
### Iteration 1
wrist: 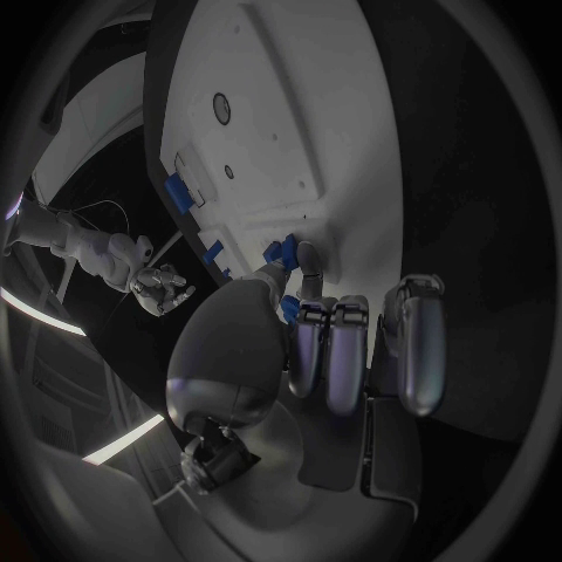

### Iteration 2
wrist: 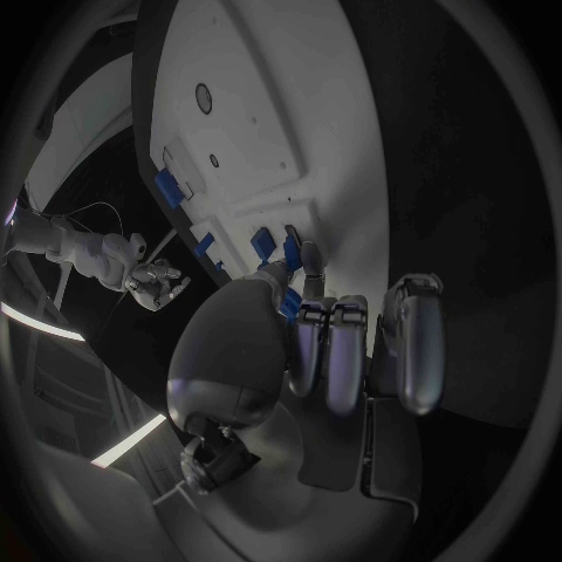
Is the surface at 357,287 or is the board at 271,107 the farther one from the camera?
Looking at the surface at 357,287 and the board at 271,107, the one further back is the surface at 357,287.
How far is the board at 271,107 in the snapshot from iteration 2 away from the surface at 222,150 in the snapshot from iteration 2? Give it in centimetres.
The straight-line distance between the board at 271,107 in the snapshot from iteration 2 and the surface at 222,150 in the snapshot from iteration 2 is 7.0 cm.
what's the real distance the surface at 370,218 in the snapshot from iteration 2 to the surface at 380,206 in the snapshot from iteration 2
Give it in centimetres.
The vector from the surface at 370,218 in the snapshot from iteration 2 to the surface at 380,206 in the snapshot from iteration 2 has a length of 1.0 cm.
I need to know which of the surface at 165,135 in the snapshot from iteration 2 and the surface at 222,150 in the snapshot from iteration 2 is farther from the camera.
Comparing the surface at 222,150 in the snapshot from iteration 2 and the surface at 165,135 in the snapshot from iteration 2, the more distant object is the surface at 165,135 in the snapshot from iteration 2.
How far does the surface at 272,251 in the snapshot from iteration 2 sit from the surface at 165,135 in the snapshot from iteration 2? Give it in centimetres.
Straight-line distance, the surface at 165,135 in the snapshot from iteration 2 to the surface at 272,251 in the snapshot from iteration 2: 23.2 cm.
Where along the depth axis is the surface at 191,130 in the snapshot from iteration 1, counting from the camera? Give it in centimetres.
The distance from the camera to the surface at 191,130 in the snapshot from iteration 1 comes out to 14.7 cm.
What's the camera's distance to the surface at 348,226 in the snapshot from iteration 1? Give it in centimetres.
From the lens, the surface at 348,226 in the snapshot from iteration 1 is about 11.1 cm away.
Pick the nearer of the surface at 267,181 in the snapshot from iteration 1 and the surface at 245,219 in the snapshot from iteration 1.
Looking at the surface at 267,181 in the snapshot from iteration 1 and the surface at 245,219 in the snapshot from iteration 1, what sits nearer the lens is the surface at 267,181 in the snapshot from iteration 1.
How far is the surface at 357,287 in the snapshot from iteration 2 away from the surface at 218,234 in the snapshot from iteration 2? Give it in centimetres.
As the crow flies, the surface at 357,287 in the snapshot from iteration 2 to the surface at 218,234 in the snapshot from iteration 2 is 22.0 cm.
